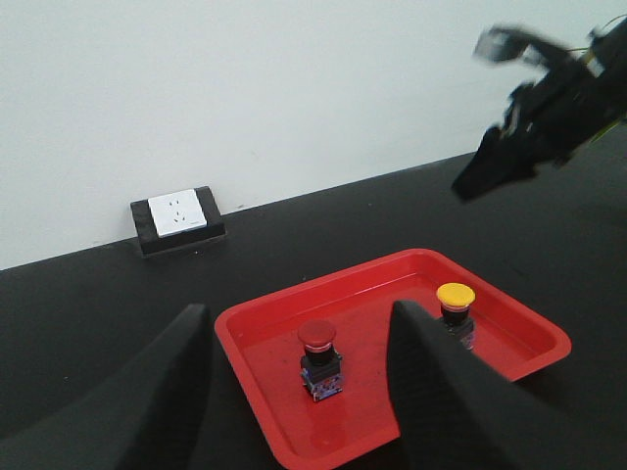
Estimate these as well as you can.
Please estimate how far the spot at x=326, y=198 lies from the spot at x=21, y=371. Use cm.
60.5 centimetres
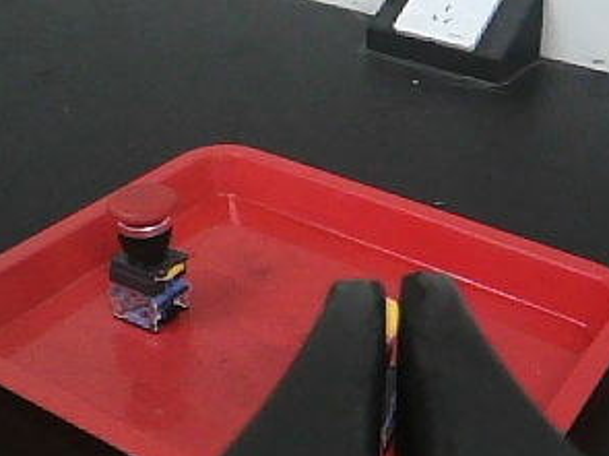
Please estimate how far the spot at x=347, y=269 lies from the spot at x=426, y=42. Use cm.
35.3 centimetres
